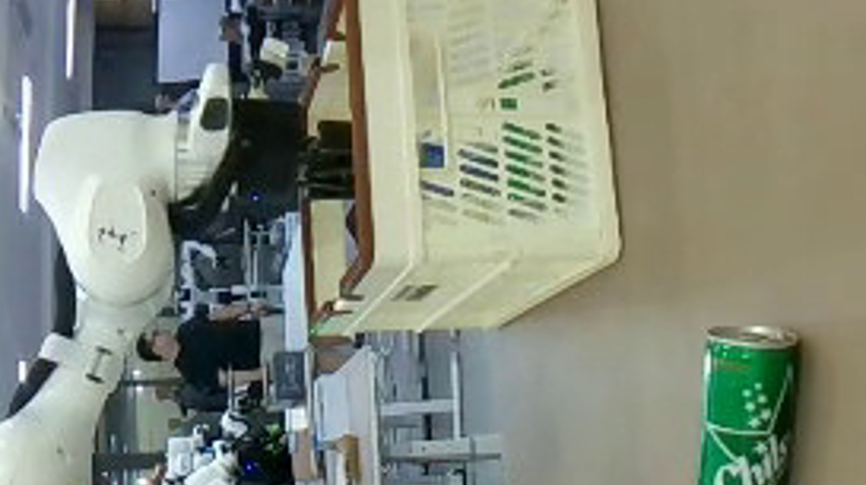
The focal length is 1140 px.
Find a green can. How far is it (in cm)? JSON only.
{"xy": [750, 362], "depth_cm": 60.9}
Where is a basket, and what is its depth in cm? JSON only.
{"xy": [490, 141], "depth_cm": 85.7}
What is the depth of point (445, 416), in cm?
435.5
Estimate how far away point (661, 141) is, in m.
0.790
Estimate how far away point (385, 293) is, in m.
0.948
